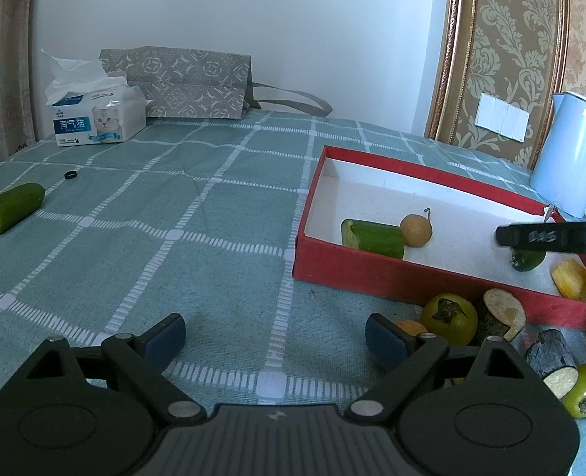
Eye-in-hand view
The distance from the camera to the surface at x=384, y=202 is 306 mm.
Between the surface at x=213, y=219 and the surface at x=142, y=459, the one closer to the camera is the surface at x=142, y=459.
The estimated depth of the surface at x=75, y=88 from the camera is 340 mm.
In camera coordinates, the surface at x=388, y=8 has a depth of 607 mm.
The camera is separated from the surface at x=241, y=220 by 253 mm.
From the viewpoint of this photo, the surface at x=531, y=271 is 242 mm away.
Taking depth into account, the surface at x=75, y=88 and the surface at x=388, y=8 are 725 mm apart.
